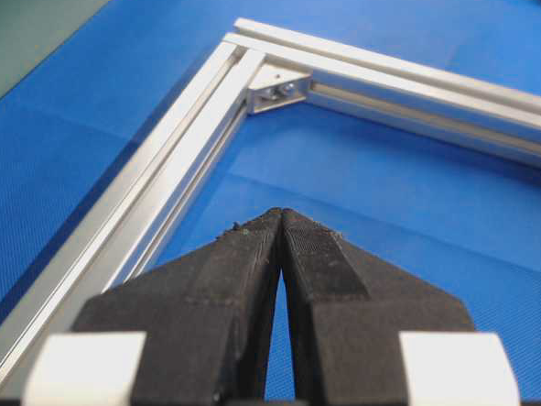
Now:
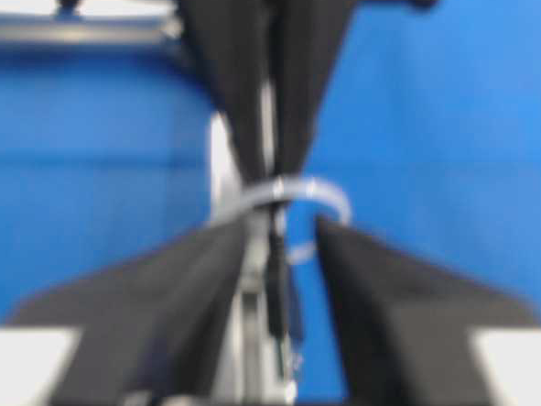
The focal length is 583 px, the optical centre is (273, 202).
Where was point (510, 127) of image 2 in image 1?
out of view
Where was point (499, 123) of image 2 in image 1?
out of view
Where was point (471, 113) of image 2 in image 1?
out of view
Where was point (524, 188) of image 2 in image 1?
out of view
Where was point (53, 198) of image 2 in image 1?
[501, 303]
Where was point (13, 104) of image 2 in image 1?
[454, 195]
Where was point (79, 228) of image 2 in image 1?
[529, 343]
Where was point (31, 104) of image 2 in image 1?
[471, 200]
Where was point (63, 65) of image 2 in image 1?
[497, 169]
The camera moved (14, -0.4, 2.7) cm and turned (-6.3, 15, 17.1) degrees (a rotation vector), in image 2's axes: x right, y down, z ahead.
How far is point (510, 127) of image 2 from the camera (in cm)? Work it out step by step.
Same point in image 1: out of view, so can't triangulate
Estimated depth: about 32.2 cm
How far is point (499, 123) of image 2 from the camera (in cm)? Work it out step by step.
Same point in image 1: out of view, so can't triangulate
Estimated depth: about 32.3 cm
